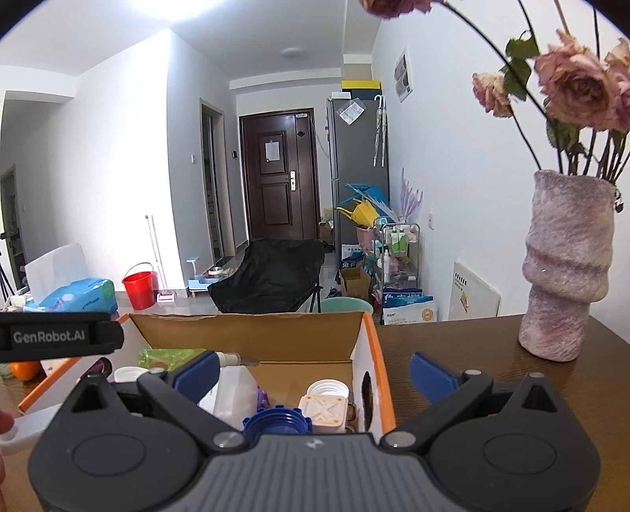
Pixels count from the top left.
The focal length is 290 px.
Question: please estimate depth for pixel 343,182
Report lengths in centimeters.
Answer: 265.9 centimeters

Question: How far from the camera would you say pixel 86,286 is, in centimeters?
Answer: 32.7 centimeters

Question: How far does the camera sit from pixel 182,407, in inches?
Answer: 2.6 inches

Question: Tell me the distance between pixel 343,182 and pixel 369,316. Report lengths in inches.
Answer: 100.8 inches

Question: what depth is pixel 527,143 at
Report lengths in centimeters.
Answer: 26.3 centimeters

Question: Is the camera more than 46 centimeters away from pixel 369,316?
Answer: no

